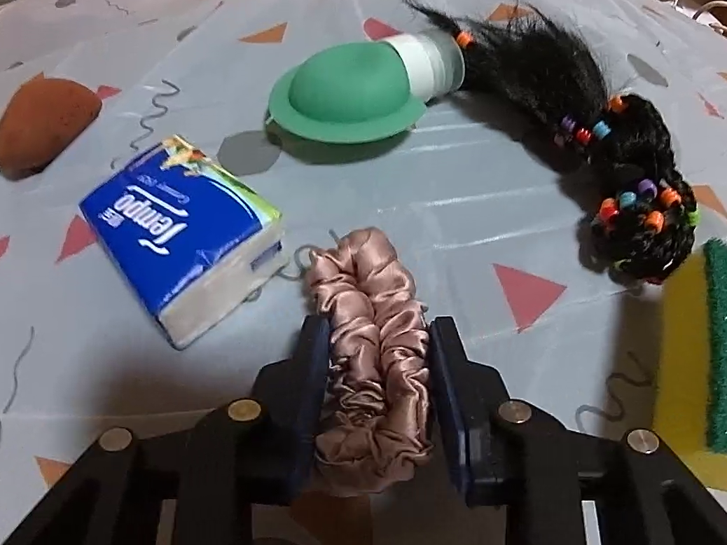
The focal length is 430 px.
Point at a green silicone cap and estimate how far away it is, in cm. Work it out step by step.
Pixel: (345, 94)
Edges: (284, 129), (405, 70)
Size in pixels = √((405 − 284)² + (129 − 70)²) = 135 px
Actual size ≈ 5.8 cm
Depth = focal length × actual size / size in pixels = 430 × 5.8 / 135 = 18.5 cm
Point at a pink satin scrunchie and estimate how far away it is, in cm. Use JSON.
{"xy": [368, 361], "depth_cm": 10.5}
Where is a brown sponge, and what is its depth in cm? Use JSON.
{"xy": [42, 124], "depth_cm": 17.1}
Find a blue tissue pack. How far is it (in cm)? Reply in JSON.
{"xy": [182, 231], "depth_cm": 12.6}
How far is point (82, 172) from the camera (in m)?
0.18
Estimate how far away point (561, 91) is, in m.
0.17
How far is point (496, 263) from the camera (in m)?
0.15
